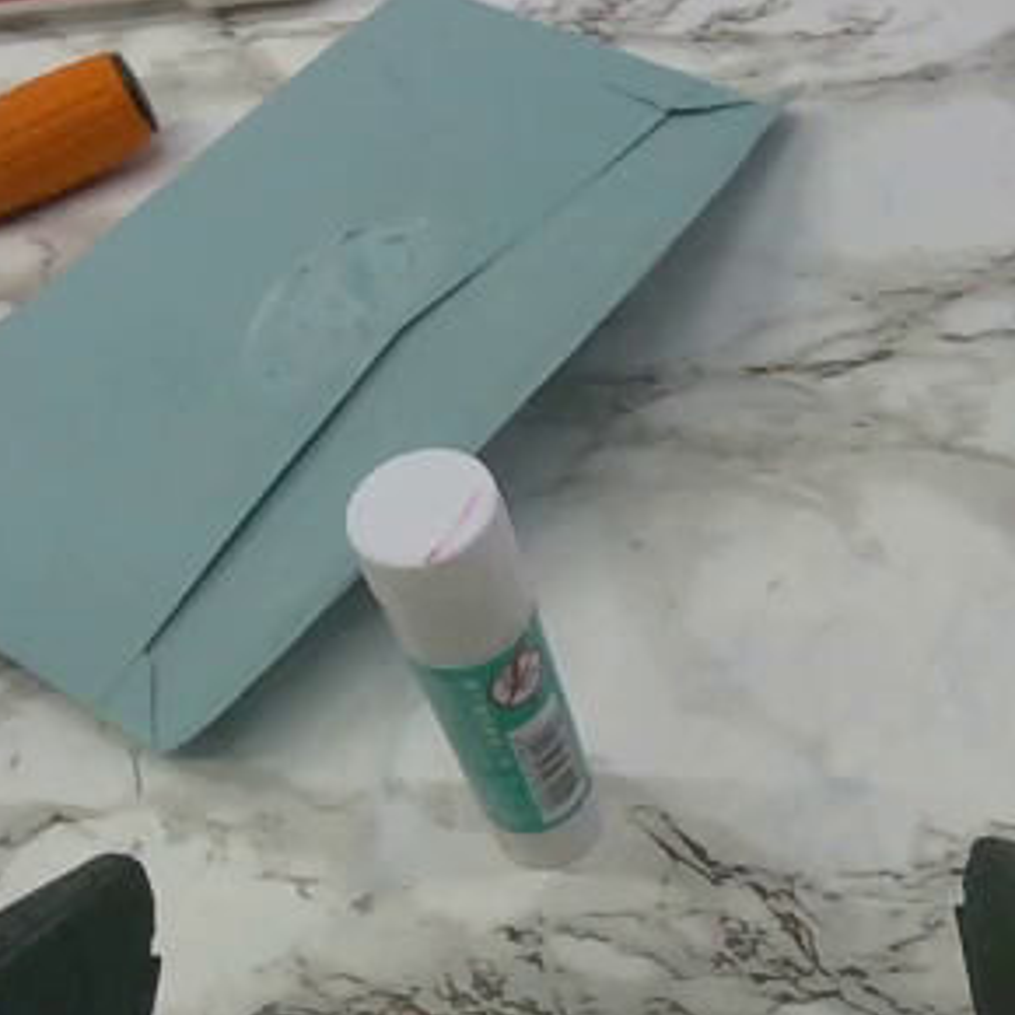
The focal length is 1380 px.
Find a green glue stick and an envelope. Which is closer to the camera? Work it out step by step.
Green glue stick: pixel (432, 533), depth ~ 16.8 cm
Envelope: pixel (120, 484), depth ~ 28.2 cm
Comparison: 16.8 < 28.2
Answer: green glue stick
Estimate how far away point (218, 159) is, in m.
0.340
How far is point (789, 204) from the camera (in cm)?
31.9
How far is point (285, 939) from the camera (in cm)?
23.2
